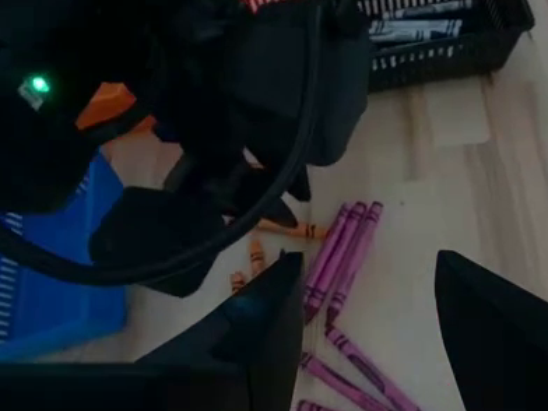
(1) Scanning upward from the bottom edge of the image, which of the magenta crayon at (385,385) or the pink crayon at (354,259) do you hit first?
Solution: The magenta crayon
(2) If the robot shifts sideways to the camera's right, does it go toward or away from the orange basket at (115,99)?
Solution: Away from
